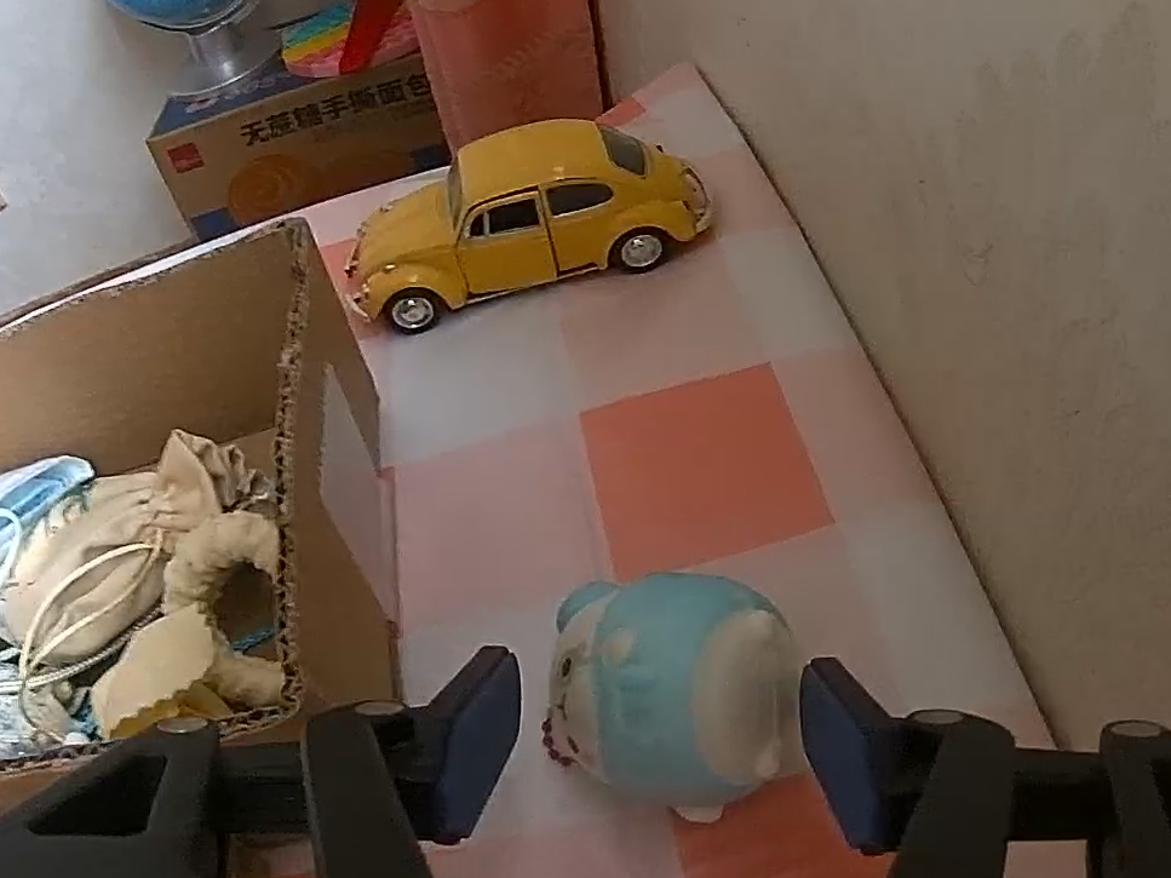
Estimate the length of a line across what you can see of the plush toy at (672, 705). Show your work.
Physical span ~ 4.4 cm
Edge pixels: (661, 805), (687, 573)
Span in pixels = sqrt((687 - 661)**2 + (805 - 573)**2) = 233 px
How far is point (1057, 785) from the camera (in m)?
0.083
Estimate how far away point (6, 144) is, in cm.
93.0
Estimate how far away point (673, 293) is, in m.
0.278
